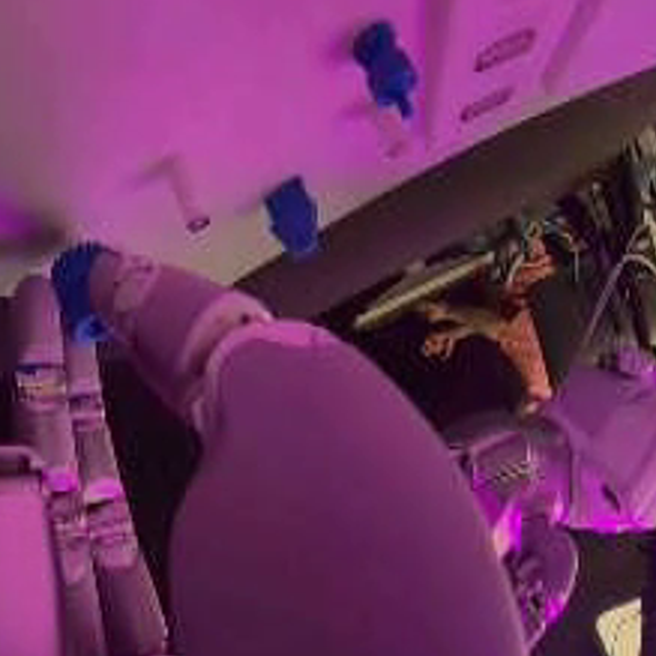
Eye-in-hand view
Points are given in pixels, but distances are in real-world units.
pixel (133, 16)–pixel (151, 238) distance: 9.8 centimeters.
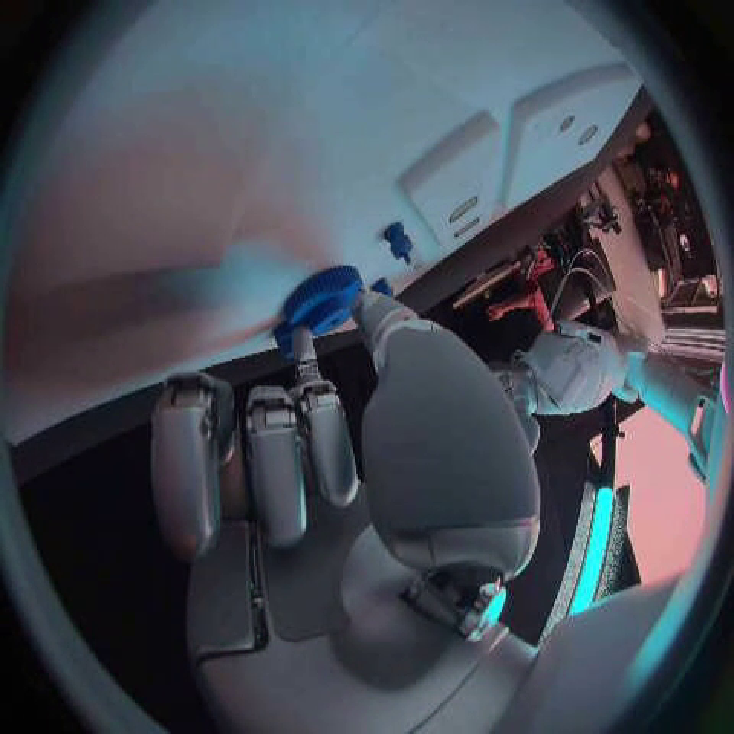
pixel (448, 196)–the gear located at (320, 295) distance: 9.1 centimeters.
